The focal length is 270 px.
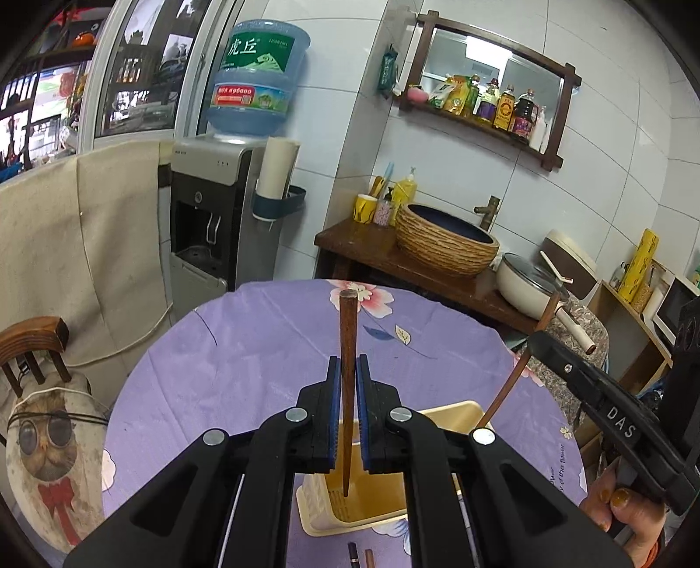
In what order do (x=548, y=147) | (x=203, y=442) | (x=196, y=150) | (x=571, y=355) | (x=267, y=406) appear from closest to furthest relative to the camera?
(x=203, y=442) → (x=571, y=355) → (x=267, y=406) → (x=196, y=150) → (x=548, y=147)

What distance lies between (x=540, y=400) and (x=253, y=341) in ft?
1.872

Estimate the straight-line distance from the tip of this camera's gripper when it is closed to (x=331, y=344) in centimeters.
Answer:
31.1

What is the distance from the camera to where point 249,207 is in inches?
27.81

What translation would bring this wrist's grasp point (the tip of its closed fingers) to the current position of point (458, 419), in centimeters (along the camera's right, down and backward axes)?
(9.3, 7.2, -6.8)

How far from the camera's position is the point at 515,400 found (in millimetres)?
405

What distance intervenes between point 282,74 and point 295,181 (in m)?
0.387

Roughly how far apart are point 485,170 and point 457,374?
36.73 inches

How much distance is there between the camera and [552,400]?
432 millimetres

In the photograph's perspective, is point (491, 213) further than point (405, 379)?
Yes

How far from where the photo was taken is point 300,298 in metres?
0.511

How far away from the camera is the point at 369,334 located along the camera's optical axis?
0.487m

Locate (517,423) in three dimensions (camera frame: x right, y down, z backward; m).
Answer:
(0.291, 0.225, -0.359)

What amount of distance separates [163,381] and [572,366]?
42.4 cm

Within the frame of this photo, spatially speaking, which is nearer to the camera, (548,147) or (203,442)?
(203,442)

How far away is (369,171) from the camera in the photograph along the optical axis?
1.090m

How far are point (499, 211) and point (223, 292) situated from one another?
1.146 m

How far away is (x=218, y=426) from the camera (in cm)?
26.4

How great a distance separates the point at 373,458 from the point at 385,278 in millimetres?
845

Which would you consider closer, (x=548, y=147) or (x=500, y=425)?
(x=500, y=425)

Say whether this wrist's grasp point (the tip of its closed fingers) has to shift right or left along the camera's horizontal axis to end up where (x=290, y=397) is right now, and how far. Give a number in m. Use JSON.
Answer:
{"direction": "left", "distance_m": 0.078}

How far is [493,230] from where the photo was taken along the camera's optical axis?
3.456 feet

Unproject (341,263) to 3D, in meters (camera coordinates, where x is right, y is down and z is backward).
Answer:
(-0.028, -0.102, -0.891)

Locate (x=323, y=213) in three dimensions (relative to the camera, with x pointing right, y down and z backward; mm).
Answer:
(-88, -275, -883)

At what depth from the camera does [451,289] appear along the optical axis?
765 mm

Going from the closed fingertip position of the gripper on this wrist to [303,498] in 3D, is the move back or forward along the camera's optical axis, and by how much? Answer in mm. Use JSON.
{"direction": "forward", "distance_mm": 75}

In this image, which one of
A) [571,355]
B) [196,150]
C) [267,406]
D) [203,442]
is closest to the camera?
[203,442]
